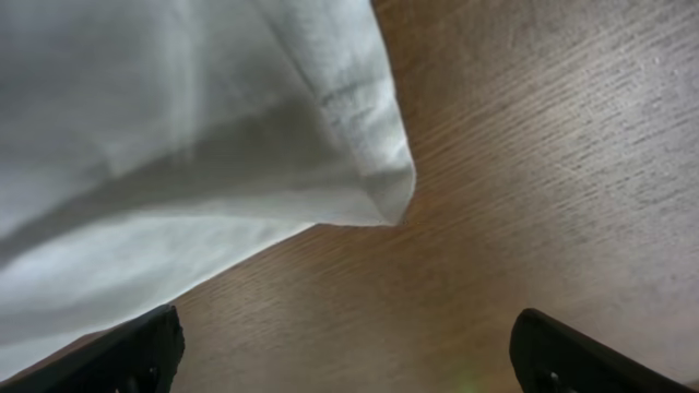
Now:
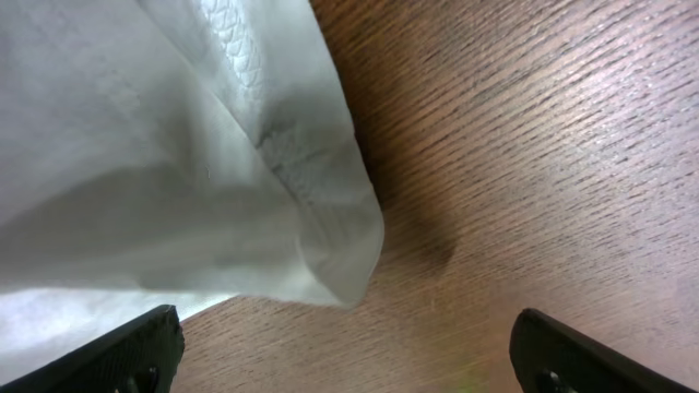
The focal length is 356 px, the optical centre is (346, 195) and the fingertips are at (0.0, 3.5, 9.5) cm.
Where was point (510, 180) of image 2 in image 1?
[495, 180]
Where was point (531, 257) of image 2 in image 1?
[513, 240]
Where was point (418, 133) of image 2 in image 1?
[428, 145]
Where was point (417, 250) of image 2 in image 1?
[426, 233]
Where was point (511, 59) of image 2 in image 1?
[494, 95]
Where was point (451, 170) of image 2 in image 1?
[452, 172]
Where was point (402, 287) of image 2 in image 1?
[413, 263]
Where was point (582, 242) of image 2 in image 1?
[552, 230]
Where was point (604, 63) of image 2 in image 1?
[558, 100]
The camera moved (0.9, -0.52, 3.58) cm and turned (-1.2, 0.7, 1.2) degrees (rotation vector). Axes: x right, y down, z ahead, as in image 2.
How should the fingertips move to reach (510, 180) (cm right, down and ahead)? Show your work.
Match in image 1: (495, 180)
Lens distortion: small
With the camera's turn undone = (495, 180) rotated by (1.2, -0.7, -1.2) degrees = (490, 170)
Parallax in x = 490 − 510 = -20 px
Pixels from centre = 490 − 346 = 144 px
Depth = (focal length × move right − pixels from centre × move ahead) ÷ parallax = (356 × 0.9 − 144 × 3.58) ÷ (-20) = (320.4 − 515.52) ÷ (-20) = -195.12 ÷ (-20) = 9.8 cm
Right of the camera = (x − centre x) × depth ÷ focal length = (510 − 346) × 9.8 ÷ 356 = 4.5 cm
Down from the camera = (y − centre y) × depth ÷ focal length = (180 − 195) × 9.8 ÷ 356 = -0.4 cm
Offset = (right, down, depth) − fingertips = (4.5, -0.4, 9.8) − (0.0, 3.5, 9.5) = (4.5, -3.9, 0.3) cm
Would the fingertips close on that exact spot? no
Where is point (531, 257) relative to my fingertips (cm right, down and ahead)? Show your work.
Match in image 1: (513, 240)
Lens distortion: small
With the camera's turn undone = (513, 240) rotated by (1.2, -0.7, -1.2) degrees = (508, 229)
Parallax in y = 229 − 257 = -28 px
Pixels from centre = 229 − 195 = 34 px
Depth = (focal length × move down − pixels from centre × move ahead) ÷ parallax = (356 × (-0.52) − 34 × 3.58) ÷ (-28) = (-185.12 − 121.72) ÷ (-28) = -306.84 ÷ (-28) = 11.0 cm
Right of the camera = (x − centre x) × depth ÷ focal length = (531 − 346) × 11.0 ÷ 356 = 5.7 cm
Down from the camera = (y − centre y) × depth ÷ focal length = (257 − 195) × 11.0 ÷ 356 = 1.9 cm
Offset = (right, down, depth) − fingertips = (5.7, 1.9, 11.0) − (0.0, 3.5, 9.5) = (5.7, -1.6, 1.5) cm
Would the fingertips close on that exact spot? no
